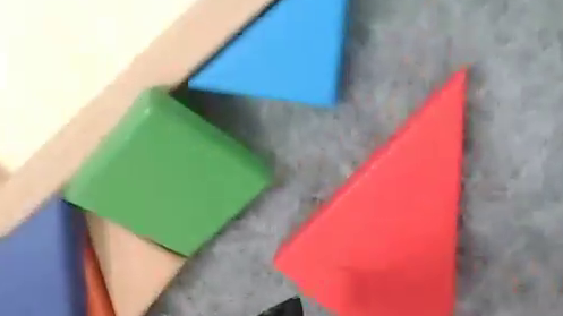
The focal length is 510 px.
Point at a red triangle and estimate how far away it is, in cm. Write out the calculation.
Position in the image: (394, 247)
Edge pixels: (303, 226), (456, 234)
Apparent size = sqrt((456 - 303)^2 + (234 - 226)^2) = 153 px
Physical size: about 4.1 cm
Distance = focal length * physical size / apparent size = 510 * 4.1 / 153 = 13.7 cm
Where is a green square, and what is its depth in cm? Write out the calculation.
Position in the image: (163, 171)
Edge pixels: (106, 136), (224, 225)
Apparent size = sqrt((224 - 106)^2 + (225 - 136)^2) = 148 px
Physical size: about 3.6 cm
Distance = focal length * physical size / apparent size = 510 * 3.6 / 148 = 12.4 cm
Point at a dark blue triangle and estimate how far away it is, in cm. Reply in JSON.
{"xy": [28, 285], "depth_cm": 14.0}
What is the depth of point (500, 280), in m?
0.15
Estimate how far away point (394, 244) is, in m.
0.14
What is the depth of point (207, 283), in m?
0.15
